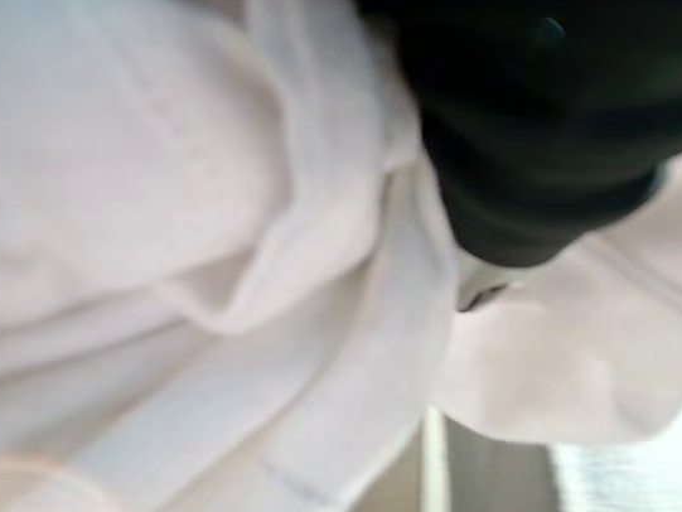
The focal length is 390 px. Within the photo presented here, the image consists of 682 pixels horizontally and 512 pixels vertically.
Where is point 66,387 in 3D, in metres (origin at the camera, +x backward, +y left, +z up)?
(-0.063, 0.044, -0.021)

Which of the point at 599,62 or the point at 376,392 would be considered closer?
the point at 599,62

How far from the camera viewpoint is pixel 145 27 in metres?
0.054

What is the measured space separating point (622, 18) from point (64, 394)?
9.2cm

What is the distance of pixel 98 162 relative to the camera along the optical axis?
0.057 m

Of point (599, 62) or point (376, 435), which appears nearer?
point (599, 62)

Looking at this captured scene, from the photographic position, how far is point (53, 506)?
6.1cm

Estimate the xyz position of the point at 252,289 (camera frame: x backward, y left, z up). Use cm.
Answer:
(-6.2, 1.4, -0.5)

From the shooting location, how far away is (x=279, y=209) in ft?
0.203

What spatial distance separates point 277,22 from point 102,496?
7.6cm

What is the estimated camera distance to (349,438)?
0.070 metres

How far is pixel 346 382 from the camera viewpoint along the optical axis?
7.0cm

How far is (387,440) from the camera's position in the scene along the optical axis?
73 millimetres

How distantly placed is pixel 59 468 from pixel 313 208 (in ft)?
0.188

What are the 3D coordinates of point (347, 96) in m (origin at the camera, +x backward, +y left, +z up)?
(-0.060, -0.001, 0.024)

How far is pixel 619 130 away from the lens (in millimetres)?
55

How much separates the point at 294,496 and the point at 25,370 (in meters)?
0.049

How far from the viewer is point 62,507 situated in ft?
0.200

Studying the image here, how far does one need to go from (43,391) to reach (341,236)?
0.053 m
